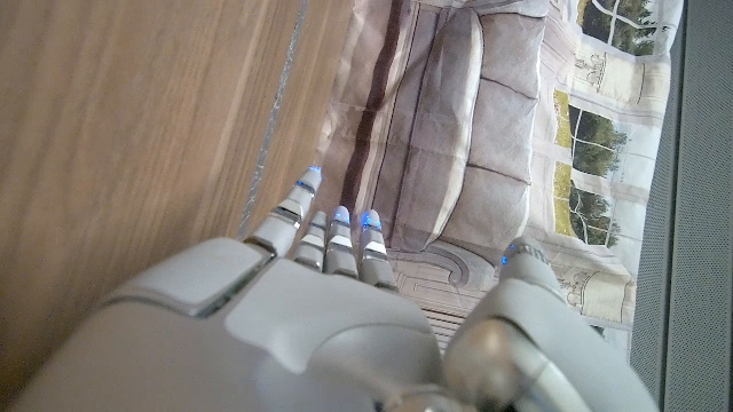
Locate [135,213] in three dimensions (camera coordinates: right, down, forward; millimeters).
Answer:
(-127, -1, 137)

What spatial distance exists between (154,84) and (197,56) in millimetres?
37

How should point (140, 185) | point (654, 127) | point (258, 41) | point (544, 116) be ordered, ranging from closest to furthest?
point (140, 185) < point (258, 41) < point (544, 116) < point (654, 127)

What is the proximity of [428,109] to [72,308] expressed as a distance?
55.1 cm

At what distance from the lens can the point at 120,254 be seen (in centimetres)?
13.4

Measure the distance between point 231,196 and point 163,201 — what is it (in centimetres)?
8.3

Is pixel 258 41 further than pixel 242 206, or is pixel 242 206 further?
pixel 242 206

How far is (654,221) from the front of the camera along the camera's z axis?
119.1 centimetres

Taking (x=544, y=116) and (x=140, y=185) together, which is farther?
(x=544, y=116)

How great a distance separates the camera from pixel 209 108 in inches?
6.93

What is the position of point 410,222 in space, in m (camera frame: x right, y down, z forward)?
(0.078, 0.014, 0.502)

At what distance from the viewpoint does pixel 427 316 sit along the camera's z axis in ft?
1.822

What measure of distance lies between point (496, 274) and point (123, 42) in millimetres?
635

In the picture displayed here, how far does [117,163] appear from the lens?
0.394 ft

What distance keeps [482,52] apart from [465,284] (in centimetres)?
47.4

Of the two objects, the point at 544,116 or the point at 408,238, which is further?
the point at 544,116

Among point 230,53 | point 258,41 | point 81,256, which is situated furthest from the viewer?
point 258,41

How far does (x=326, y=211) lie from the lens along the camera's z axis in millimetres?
520

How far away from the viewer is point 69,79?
0.310ft

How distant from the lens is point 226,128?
20.3 centimetres

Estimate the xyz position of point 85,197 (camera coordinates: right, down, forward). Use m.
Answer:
(-0.123, -0.007, 0.110)

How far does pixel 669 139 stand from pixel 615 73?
927mm

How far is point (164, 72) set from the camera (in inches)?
5.26
